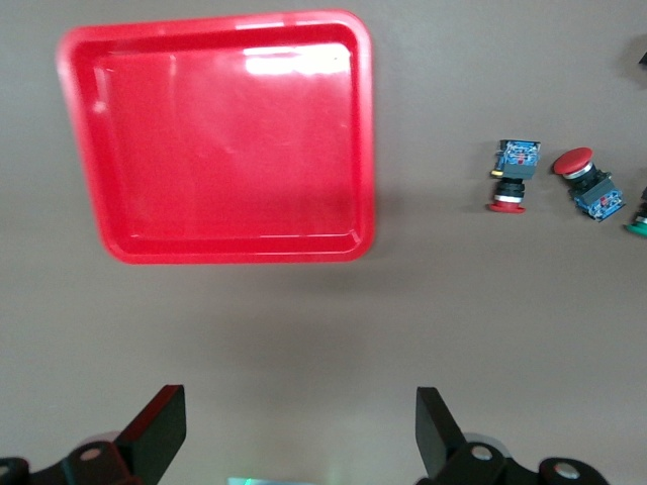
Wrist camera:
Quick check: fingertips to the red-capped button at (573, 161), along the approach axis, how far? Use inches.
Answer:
10.5 inches
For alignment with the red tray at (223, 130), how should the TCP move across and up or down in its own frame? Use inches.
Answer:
left by 4.3 inches, up by 6.7 inches
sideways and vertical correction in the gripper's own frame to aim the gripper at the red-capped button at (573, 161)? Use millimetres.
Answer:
right by 275 millimetres, up by 132 millimetres
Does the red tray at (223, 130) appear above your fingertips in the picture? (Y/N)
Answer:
Y
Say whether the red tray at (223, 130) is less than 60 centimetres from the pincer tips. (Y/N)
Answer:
Y
